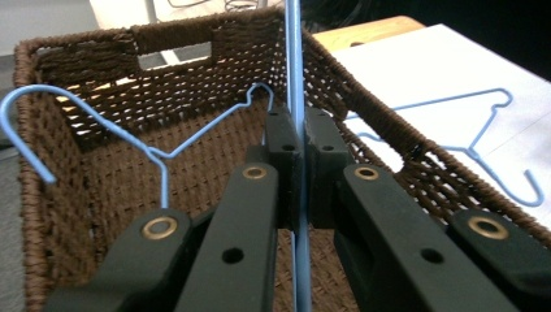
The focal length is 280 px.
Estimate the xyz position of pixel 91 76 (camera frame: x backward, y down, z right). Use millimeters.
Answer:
(-271, -78, -179)

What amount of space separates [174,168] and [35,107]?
0.430 feet

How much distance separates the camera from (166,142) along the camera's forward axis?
32.8 centimetres

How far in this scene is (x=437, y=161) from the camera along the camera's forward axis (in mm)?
224

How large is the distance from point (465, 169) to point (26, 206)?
0.274m

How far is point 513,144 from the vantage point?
0.415 metres

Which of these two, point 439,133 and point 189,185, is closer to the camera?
point 189,185

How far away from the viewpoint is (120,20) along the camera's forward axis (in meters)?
1.722

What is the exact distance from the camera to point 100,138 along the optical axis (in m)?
0.315

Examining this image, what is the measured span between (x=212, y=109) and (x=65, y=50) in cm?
16.6

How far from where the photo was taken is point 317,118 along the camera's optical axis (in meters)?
0.110

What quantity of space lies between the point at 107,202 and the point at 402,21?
76.4 cm

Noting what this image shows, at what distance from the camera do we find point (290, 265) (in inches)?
9.99

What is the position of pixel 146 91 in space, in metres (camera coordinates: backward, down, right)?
(-0.318, -0.073, -0.147)

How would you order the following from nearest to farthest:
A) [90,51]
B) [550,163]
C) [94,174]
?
1. [90,51]
2. [94,174]
3. [550,163]

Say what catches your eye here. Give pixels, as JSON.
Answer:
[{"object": "blue hanger", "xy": [295, 78]}]

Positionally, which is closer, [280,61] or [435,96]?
[280,61]

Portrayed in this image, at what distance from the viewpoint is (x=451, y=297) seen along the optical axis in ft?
0.151
